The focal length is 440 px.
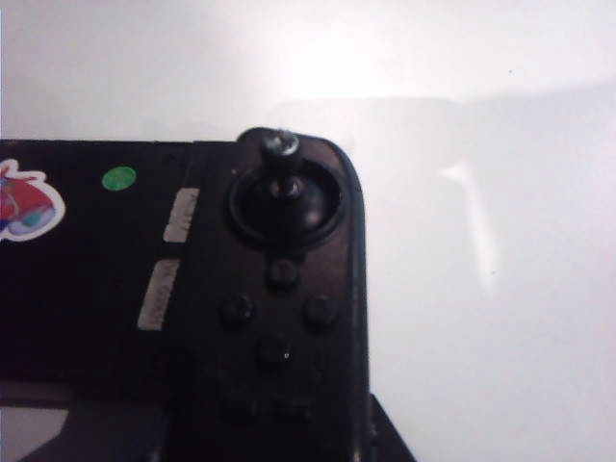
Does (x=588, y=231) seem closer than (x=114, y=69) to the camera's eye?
Yes

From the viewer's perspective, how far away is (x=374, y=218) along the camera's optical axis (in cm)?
15.6

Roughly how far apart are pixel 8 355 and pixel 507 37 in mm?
225

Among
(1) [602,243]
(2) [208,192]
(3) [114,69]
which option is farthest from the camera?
(3) [114,69]

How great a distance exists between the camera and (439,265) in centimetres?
14.6

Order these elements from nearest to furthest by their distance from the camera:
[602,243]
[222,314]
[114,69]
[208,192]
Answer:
[222,314]
[208,192]
[602,243]
[114,69]

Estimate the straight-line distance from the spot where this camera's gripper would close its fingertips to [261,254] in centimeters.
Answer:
3.2

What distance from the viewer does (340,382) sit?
0.275 ft

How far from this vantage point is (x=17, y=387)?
0.101 m

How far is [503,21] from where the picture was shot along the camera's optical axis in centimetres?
21.1

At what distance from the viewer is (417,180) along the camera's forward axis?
0.164 m

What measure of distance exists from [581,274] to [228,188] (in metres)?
0.116

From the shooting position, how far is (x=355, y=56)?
0.201 metres

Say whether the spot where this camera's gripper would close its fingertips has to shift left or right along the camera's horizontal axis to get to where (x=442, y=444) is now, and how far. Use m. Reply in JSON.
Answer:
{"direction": "right", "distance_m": 0.044}

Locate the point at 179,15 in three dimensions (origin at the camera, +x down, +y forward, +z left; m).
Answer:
(-0.108, 0.221, 0.067)

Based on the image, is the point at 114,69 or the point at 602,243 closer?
the point at 602,243

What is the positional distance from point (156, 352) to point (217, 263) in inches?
0.96

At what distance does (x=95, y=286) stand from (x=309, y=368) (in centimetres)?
6.2

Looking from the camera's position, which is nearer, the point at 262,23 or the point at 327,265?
the point at 327,265

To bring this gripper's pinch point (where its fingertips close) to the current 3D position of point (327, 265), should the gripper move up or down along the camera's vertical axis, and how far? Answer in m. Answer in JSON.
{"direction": "up", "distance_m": 0.029}

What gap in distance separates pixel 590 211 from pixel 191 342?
14.1 cm

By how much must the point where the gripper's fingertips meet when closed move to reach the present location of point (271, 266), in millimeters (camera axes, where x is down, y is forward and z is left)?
(-29, 2, 0)

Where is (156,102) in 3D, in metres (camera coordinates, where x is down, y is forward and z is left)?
(-0.055, 0.190, 0.068)

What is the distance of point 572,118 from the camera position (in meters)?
0.177

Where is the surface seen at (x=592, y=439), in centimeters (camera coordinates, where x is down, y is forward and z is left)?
(5.7, 11.8, -7.6)

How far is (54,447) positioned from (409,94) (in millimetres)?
175

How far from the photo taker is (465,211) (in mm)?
156
